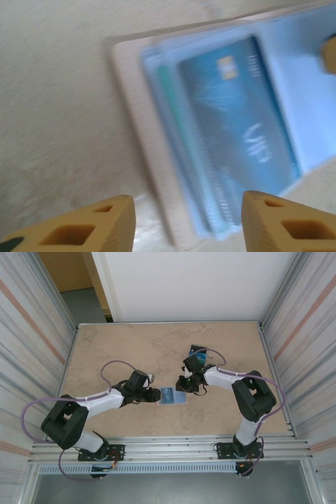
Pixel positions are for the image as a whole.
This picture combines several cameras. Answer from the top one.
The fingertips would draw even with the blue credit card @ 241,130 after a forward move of 49 millimeters.
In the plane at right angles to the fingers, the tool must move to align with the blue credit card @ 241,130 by 29 millimeters to the right and 1 millimeter up.
